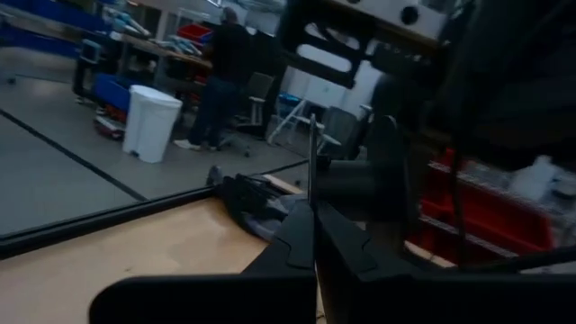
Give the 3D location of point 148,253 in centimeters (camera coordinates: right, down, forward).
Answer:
(-19.6, 12.3, 40.1)

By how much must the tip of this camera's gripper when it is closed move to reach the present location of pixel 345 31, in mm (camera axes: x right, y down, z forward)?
(12, -71, 4)

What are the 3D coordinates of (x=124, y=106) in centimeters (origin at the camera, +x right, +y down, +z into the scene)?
(-155.6, -54.6, 273.0)

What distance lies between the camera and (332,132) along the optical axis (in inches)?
128.29

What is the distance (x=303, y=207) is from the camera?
0.10m

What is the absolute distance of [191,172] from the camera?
271.4cm

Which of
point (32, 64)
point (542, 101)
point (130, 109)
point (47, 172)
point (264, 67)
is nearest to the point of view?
point (542, 101)

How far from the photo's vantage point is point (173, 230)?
1.548ft

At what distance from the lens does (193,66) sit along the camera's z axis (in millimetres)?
3415

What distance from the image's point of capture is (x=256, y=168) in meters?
3.50

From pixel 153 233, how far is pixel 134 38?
3.36 m

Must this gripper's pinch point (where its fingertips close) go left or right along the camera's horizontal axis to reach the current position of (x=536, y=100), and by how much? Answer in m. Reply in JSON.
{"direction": "right", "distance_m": 0.066}

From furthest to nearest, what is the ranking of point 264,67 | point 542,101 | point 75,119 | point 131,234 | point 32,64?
point 32,64
point 264,67
point 75,119
point 131,234
point 542,101

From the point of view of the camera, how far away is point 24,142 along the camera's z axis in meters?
2.15

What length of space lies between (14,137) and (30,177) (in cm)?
68.2

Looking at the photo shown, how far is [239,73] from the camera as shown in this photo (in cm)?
327.3

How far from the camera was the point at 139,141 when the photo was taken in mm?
2542

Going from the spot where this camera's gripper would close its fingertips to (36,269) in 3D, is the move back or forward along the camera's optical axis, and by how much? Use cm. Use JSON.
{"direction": "forward", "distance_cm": 20.7}

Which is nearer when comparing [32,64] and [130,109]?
[130,109]

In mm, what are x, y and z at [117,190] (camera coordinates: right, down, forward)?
(-1181, 176, 1986)

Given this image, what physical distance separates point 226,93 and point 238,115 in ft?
1.69

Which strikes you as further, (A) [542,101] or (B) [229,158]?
(B) [229,158]

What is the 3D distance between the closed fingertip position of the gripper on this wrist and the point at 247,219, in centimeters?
46.7

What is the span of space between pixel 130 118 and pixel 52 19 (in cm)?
259.1

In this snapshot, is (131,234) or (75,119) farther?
(75,119)

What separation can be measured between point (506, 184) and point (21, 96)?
438.1cm

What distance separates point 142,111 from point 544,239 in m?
2.91
